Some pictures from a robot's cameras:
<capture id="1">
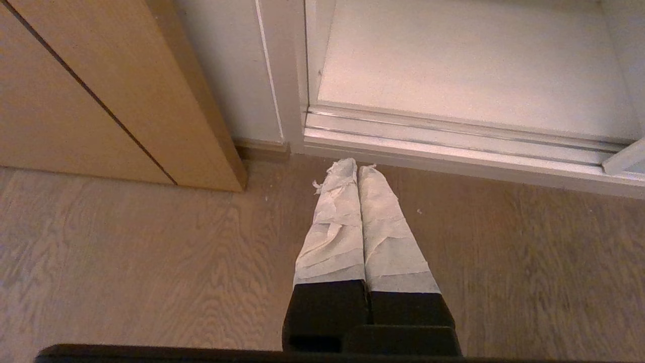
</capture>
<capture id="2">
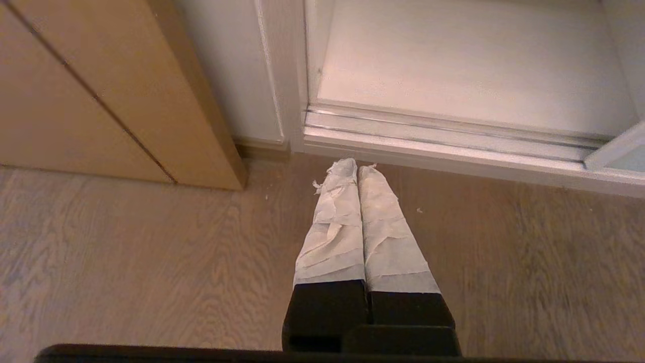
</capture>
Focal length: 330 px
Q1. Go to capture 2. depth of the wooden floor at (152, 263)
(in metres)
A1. Along the camera's viewing axis, the wooden floor at (152, 263) is 0.693 metres out.

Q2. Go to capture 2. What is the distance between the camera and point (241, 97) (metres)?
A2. The distance from the camera to point (241, 97) is 0.621 metres.

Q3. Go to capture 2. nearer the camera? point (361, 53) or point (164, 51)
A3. When point (361, 53) and point (164, 51) are compared by distance to the camera, the closer is point (164, 51).

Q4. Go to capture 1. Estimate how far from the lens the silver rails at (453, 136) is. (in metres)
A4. The silver rails at (453, 136) is at a depth of 0.755 metres.

